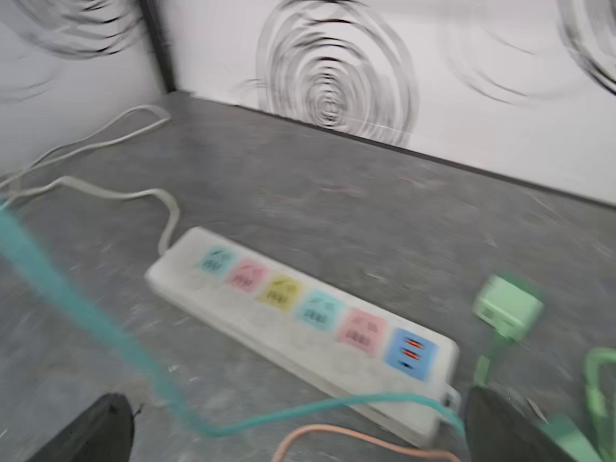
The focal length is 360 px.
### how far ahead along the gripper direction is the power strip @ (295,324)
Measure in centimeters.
Approximately 17.8 cm

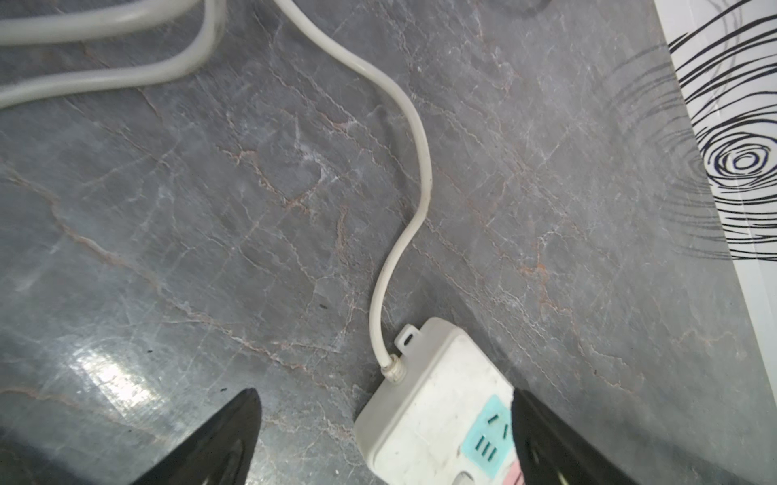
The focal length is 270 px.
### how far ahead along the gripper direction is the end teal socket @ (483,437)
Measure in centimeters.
Approximately 2.9 cm

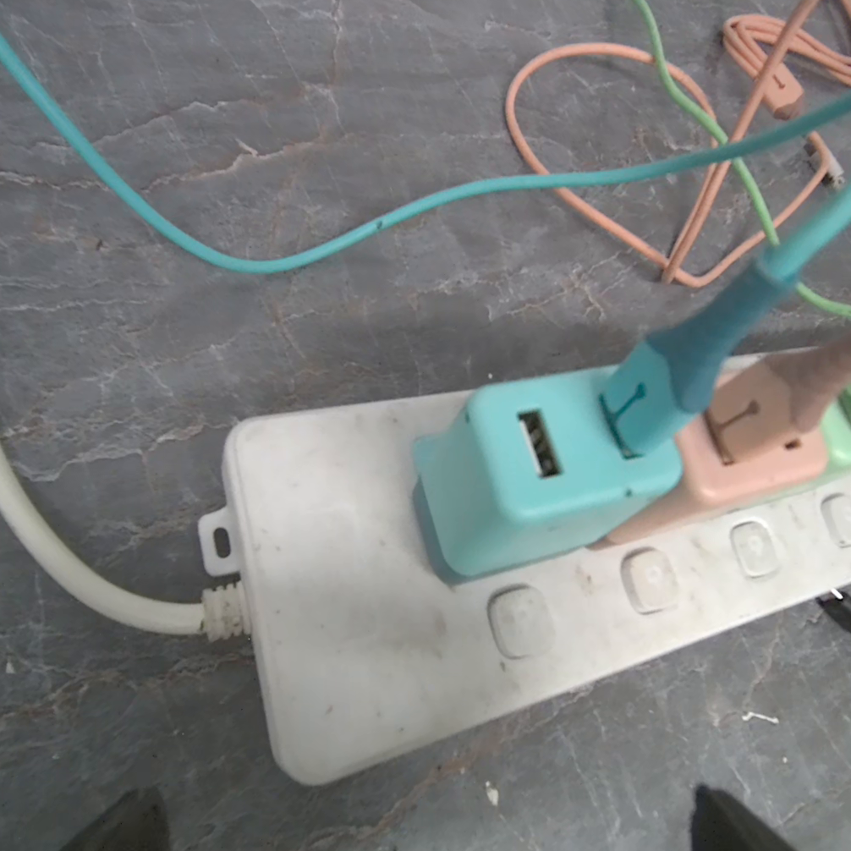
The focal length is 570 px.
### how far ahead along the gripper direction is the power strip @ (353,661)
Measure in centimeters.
Approximately 3.4 cm

